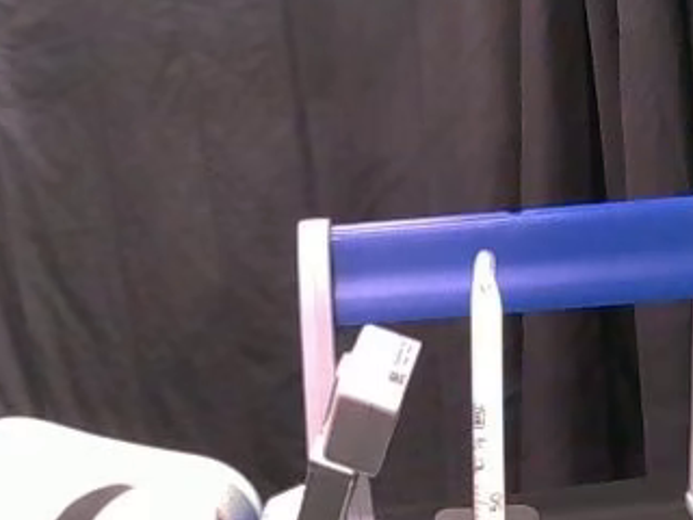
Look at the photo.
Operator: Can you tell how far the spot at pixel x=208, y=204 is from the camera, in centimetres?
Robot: Roughly 138.2 centimetres.
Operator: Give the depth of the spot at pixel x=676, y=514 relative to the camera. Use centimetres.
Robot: It's about 68.1 centimetres away.
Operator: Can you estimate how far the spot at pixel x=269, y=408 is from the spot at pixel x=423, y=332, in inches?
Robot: Best guess: 12.3 inches.
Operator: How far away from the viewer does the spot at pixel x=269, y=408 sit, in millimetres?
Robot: Approximately 1392 millimetres.
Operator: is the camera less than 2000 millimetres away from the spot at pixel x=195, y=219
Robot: Yes
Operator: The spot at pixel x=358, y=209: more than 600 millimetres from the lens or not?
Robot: Yes
